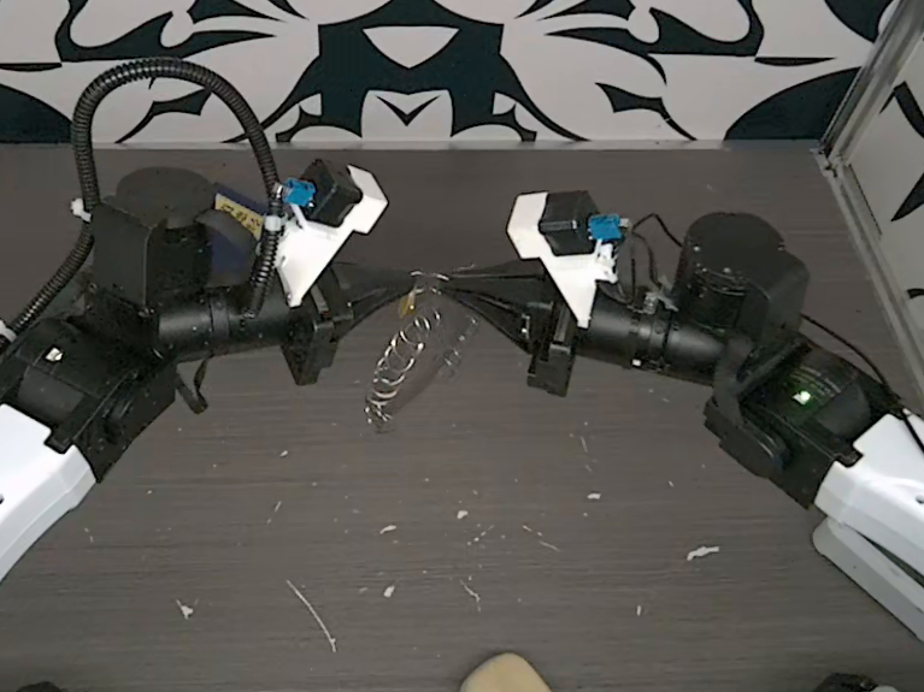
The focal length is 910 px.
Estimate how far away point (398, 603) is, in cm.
85.9
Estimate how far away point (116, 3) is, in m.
1.106
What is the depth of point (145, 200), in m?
0.516
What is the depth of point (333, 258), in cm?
56.9
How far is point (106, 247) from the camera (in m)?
0.508
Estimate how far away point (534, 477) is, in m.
0.935
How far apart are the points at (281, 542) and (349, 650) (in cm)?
12.2
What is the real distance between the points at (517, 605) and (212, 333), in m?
0.468
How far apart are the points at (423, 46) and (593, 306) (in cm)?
63.8
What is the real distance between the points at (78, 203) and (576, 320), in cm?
31.2
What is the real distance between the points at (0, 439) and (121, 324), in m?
0.092
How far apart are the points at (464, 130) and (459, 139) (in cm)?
1.5
